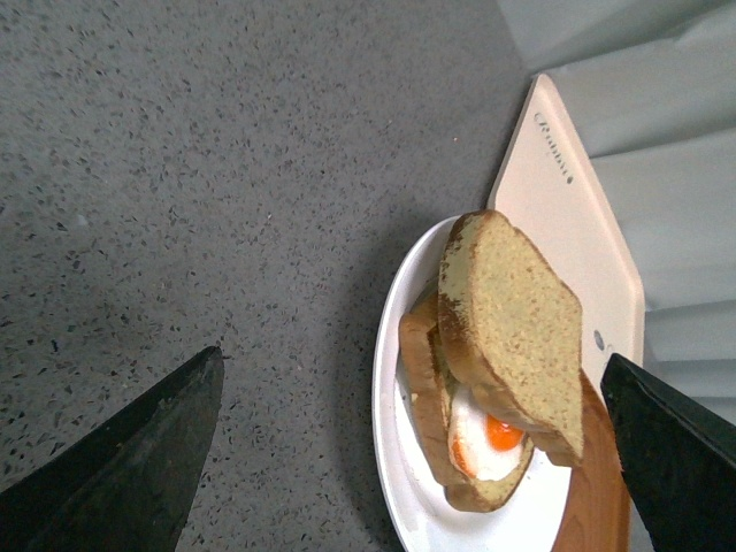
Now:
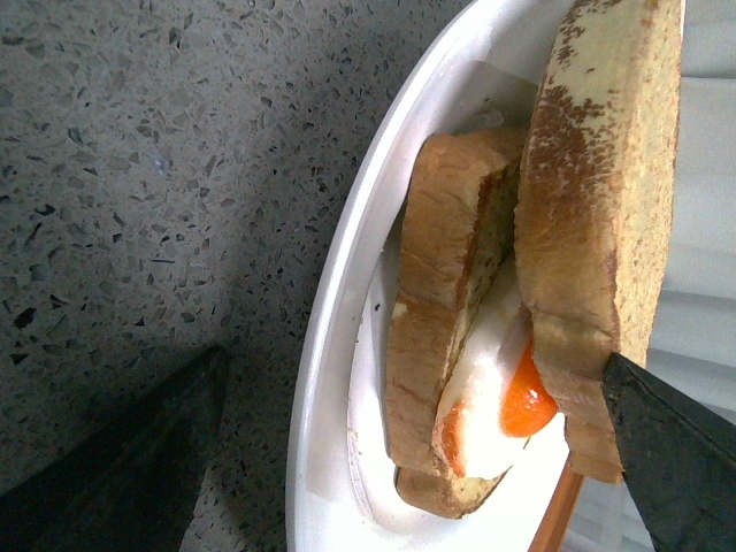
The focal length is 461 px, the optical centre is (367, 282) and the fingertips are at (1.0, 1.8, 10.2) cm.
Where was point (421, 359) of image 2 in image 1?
[432, 419]
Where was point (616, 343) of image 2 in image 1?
[508, 389]
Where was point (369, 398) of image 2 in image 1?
[415, 448]
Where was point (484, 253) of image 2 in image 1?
[443, 361]
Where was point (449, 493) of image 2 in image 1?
[476, 494]
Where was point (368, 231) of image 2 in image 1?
[385, 365]
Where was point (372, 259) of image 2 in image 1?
[391, 377]
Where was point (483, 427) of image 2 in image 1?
[478, 448]
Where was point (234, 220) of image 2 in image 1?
[329, 379]
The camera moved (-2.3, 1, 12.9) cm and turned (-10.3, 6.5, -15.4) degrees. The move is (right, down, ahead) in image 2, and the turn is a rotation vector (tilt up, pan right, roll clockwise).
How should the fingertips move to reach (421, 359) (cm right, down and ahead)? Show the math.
Same point in image 1: (432, 419)
Lens distortion: small
With the camera's turn undone = (432, 419) rotated by (10.3, -6.5, 15.4) degrees = (352, 338)
Disparity in x = 352 − 421 = -69 px
Pixels from centre = 352 − 367 = -15 px
Depth = (focal length × move right − pixels from centre × move ahead) ÷ disparity = (461 × (-2.3) − (-15) × 12.9) ÷ (-69) = (-1060.3 − (-193.5)) ÷ (-69) = -866.8 ÷ (-69) = 12.6 cm
Right of the camera = (x − centre x) × depth ÷ focal length = (421 − 367) × 12.6 ÷ 461 = 1.5 cm
Down from the camera = (y − centre y) × depth ÷ focal length = (359 − 282) × 12.6 ÷ 461 = 2.1 cm
Offset = (right, down, depth) − fingertips = (1.5, 2.1, 12.6) − (1.0, 1.8, 10.2) = (0.5, 0.3, 2.4) cm
Between the fingers? no
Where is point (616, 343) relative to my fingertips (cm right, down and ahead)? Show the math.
Same point in image 1: (508, 389)
Lens distortion: small
With the camera's turn undone = (508, 389) rotated by (10.3, -6.5, 15.4) degrees = (429, 328)
Disparity in x = 429 − 616 = -187 px
Pixels from centre = 429 − 367 = 62 px
Depth = (focal length × move right − pixels from centre × move ahead) ÷ disparity = (461 × (-2.3) − 62 × 12.9) ÷ (-187) = (-1060.3 − 799.8) ÷ (-187) = -1860.1 ÷ (-187) = 9.9 cm
Right of the camera = (x − centre x) × depth ÷ focal length = (616 − 367) × 9.9 ÷ 461 = 5.3 cm
Down from the camera = (y − centre y) × depth ÷ focal length = (343 − 282) × 9.9 ÷ 461 = 1.3 cm
Offset = (right, down, depth) − fingertips = (5.3, 1.3, 9.9) − (1.0, 1.8, 10.2) = (4.3, -0.5, -0.3) cm
Between the fingers? maybe
